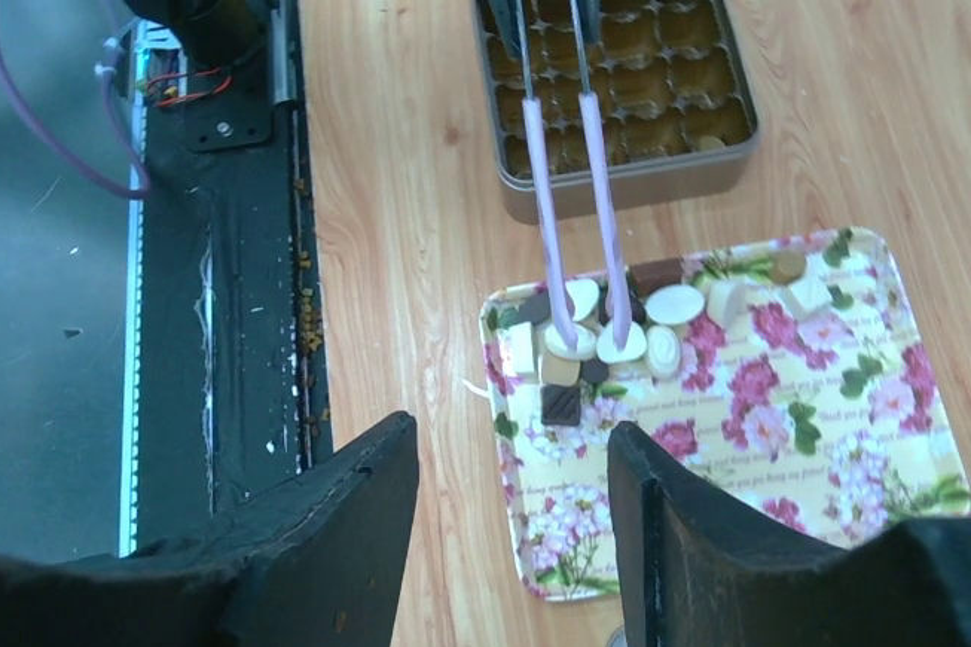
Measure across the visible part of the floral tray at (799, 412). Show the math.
True size: about 29.8 cm
Opposite edges: (497, 452), (933, 372)
Size in the image = sqrt((933 - 497)^2 + (452 - 372)^2) = 443 px
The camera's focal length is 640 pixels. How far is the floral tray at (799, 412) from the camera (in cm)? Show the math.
Depth = focal length * true size / size in the image = 640 * 29.8 / 443 = 43.1 cm
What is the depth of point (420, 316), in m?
0.471
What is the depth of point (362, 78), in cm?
52.6
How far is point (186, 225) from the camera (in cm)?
49.5
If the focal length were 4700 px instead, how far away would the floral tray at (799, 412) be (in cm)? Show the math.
Depth = focal length * true size / size in the image = 4700 * 29.8 / 443 = 316.2 cm
